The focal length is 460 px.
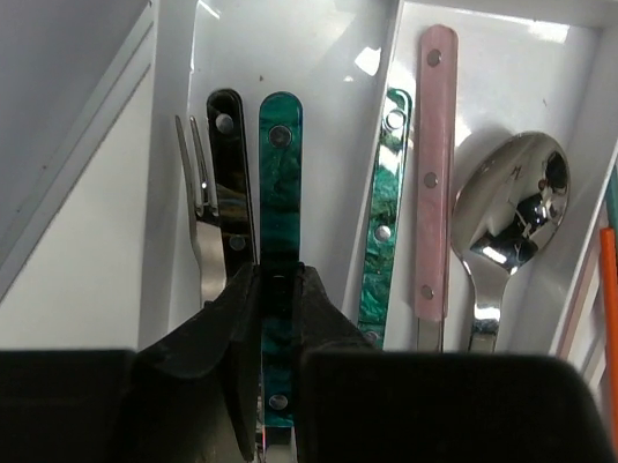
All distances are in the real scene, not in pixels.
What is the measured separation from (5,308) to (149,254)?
9.7 cm

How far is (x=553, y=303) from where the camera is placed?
0.590 feet

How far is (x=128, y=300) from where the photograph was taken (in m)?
0.215

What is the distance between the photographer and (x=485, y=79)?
178mm

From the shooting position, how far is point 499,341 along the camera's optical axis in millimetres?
202

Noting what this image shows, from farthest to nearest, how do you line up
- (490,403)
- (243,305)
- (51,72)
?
1. (51,72)
2. (243,305)
3. (490,403)

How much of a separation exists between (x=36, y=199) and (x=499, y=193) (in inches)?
7.98

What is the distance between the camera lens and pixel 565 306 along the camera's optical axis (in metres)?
0.170

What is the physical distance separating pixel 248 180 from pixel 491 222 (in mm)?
91

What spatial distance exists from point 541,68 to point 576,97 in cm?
1.8

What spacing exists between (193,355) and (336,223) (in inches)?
5.00

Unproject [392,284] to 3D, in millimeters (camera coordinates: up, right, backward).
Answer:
(-23, 36, -200)

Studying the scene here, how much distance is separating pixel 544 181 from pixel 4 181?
23.3 cm

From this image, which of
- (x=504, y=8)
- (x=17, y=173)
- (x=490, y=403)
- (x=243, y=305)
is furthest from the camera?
(x=17, y=173)

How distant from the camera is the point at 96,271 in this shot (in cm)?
21.3

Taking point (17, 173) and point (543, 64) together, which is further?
point (17, 173)

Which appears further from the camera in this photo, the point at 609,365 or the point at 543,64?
the point at 609,365

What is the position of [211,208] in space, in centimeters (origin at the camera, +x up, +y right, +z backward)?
(0.9, -3.9, -18.2)

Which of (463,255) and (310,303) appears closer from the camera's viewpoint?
(310,303)

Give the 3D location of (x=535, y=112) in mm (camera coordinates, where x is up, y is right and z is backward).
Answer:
(47, 90, -180)

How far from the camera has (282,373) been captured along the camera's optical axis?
0.480 feet

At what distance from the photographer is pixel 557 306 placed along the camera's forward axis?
17.5cm

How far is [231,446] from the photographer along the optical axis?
0.077 meters
